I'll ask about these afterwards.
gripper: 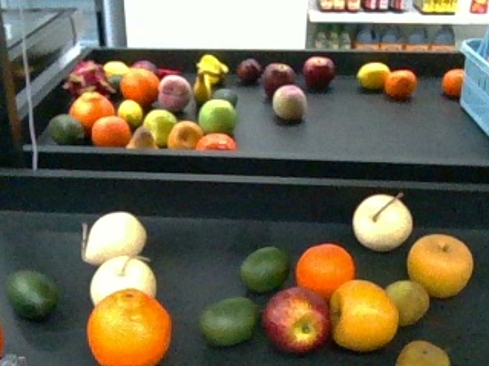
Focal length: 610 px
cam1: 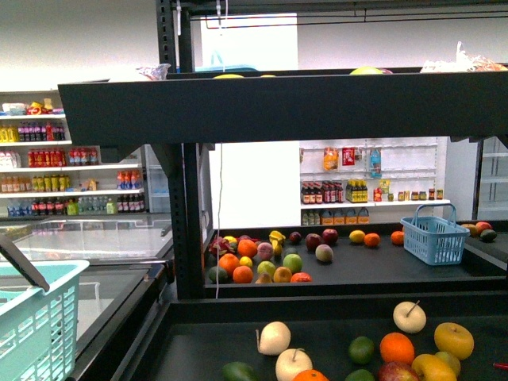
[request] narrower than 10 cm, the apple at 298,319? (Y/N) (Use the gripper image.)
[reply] Y.
